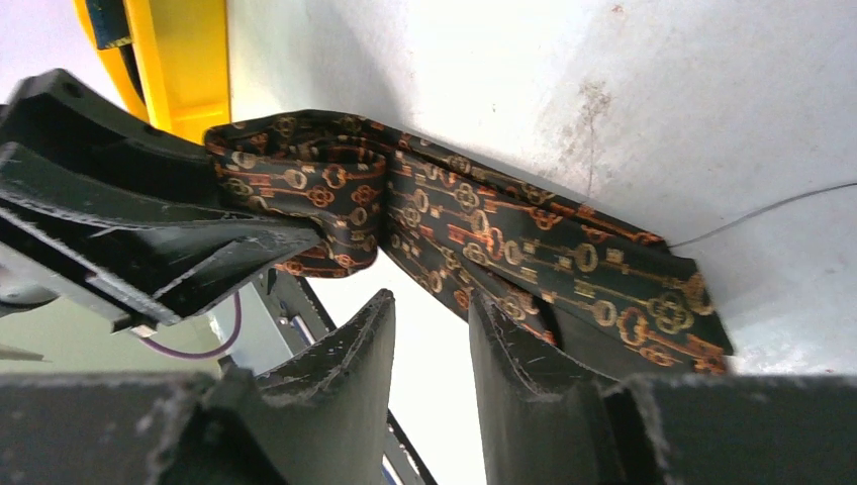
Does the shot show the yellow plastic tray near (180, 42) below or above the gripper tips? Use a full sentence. The yellow plastic tray near (180, 42) appears above the gripper tips in the shot.
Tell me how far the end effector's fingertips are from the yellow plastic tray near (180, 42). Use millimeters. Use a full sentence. The separation between the fingertips and the yellow plastic tray near (180, 42) measures 272 millimeters.
